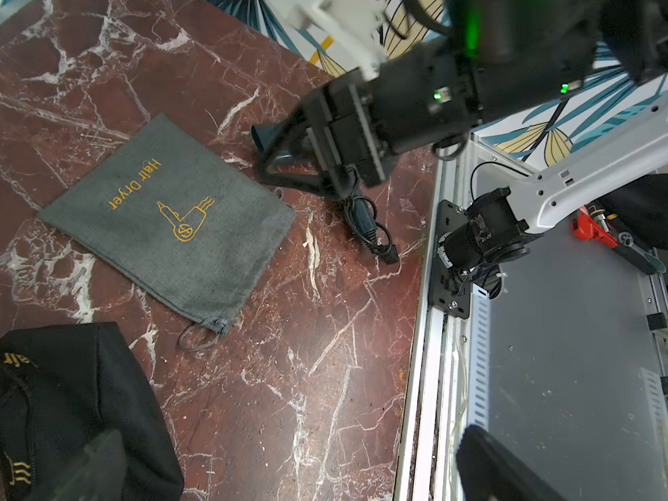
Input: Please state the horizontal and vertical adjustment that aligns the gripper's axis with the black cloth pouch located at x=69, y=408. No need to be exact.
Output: 0.18 m left, 0.14 m down
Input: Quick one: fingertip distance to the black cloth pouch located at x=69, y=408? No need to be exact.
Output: 0.26 m
